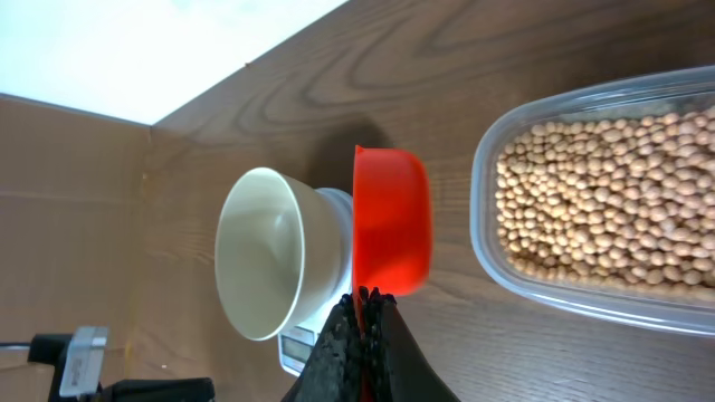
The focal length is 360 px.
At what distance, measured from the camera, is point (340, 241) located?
353 mm

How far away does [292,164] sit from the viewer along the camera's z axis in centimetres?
50.5

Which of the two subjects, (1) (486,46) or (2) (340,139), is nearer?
(1) (486,46)

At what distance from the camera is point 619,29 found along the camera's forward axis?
24.7 centimetres

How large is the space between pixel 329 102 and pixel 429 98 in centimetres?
15.3

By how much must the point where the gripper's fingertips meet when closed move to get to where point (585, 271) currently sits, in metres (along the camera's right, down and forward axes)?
(0.129, 0.006, 0.105)

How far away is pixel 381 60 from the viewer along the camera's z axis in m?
0.402

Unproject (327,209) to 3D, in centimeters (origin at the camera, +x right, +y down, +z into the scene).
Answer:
(-2.6, 1.0, 35.6)

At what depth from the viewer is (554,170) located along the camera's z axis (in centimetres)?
21.5

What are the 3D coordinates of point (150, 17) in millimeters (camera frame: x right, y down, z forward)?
(-283, -253, 498)

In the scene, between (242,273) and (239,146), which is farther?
(239,146)

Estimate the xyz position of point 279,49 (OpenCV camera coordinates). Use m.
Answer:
(-0.114, -0.231, 0.557)

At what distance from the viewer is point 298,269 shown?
421mm

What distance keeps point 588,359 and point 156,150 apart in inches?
39.43

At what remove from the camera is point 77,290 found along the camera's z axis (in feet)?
2.902

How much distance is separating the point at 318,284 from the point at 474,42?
25.7cm

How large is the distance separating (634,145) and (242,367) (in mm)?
557

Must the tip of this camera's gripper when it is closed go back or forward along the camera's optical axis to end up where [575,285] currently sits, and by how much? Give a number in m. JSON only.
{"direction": "forward", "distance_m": 0.107}

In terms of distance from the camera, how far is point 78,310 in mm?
885

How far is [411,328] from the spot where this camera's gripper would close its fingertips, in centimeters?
26.8

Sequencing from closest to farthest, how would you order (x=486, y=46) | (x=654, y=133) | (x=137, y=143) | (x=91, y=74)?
(x=654, y=133) < (x=486, y=46) < (x=91, y=74) < (x=137, y=143)

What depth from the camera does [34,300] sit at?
831 millimetres

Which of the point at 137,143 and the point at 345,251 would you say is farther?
the point at 137,143

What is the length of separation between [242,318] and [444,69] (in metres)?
0.324

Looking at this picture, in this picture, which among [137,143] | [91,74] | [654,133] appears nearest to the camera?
[654,133]

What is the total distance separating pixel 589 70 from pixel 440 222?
162mm

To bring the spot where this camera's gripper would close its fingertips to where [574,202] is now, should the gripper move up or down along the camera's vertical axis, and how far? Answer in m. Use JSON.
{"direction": "up", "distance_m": 0.033}
